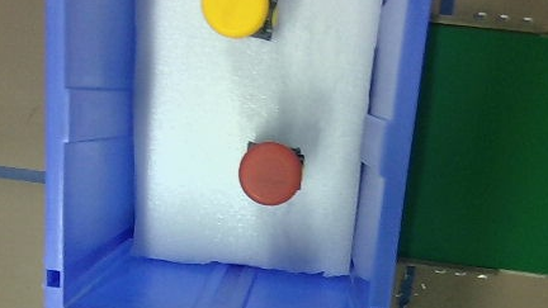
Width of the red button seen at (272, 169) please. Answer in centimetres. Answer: 3.7
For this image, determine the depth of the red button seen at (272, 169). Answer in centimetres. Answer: 34.4
